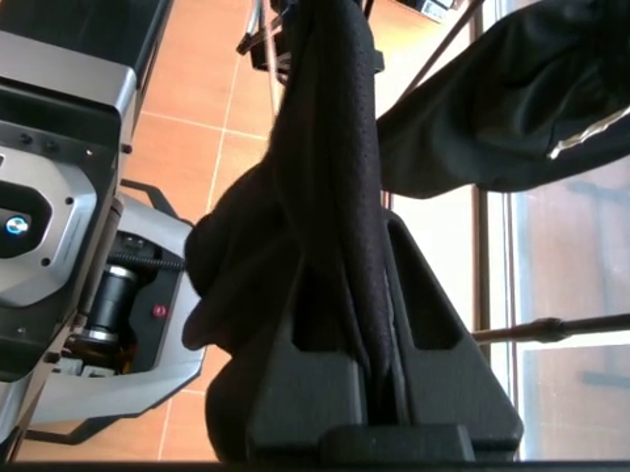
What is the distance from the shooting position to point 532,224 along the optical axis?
1.468m

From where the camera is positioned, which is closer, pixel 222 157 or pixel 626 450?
pixel 626 450

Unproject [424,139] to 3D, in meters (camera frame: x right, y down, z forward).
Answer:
(0.177, -0.154, 0.674)

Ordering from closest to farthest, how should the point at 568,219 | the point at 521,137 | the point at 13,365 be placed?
the point at 13,365
the point at 521,137
the point at 568,219

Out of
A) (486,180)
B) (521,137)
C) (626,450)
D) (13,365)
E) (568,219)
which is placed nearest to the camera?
(13,365)

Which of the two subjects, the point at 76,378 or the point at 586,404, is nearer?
the point at 76,378

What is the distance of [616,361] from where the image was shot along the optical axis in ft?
3.502

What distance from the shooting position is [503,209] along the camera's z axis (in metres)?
1.548

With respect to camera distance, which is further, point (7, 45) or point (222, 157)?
point (222, 157)

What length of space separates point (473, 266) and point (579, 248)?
352 mm

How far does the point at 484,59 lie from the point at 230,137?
1.008 meters

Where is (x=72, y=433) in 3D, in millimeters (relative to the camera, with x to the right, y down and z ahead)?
(-502, 411, 880)

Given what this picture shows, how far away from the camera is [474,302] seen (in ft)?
4.832

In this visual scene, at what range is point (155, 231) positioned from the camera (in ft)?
3.290

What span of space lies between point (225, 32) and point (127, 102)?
119.7 centimetres

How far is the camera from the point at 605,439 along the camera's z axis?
3.465 ft

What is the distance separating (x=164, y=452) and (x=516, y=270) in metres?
1.240

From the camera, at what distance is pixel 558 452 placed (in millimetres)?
1180

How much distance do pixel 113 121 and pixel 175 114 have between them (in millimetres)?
983

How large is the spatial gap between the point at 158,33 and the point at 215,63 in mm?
1050

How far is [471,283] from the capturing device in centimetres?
148.9

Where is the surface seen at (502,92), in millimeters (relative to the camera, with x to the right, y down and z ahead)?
(235, -180, 521)

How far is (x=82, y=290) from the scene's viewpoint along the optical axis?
1.454 feet
